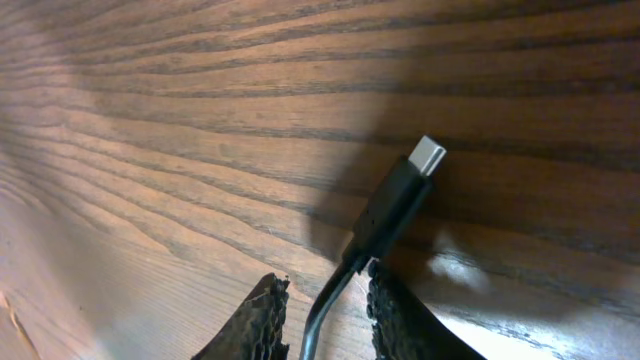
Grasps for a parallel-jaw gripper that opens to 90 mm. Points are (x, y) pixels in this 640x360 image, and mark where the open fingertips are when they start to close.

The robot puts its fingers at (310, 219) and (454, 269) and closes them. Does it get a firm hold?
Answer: Yes

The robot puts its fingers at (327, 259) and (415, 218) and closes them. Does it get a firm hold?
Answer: No

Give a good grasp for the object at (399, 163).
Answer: [[319, 204], [417, 281]]

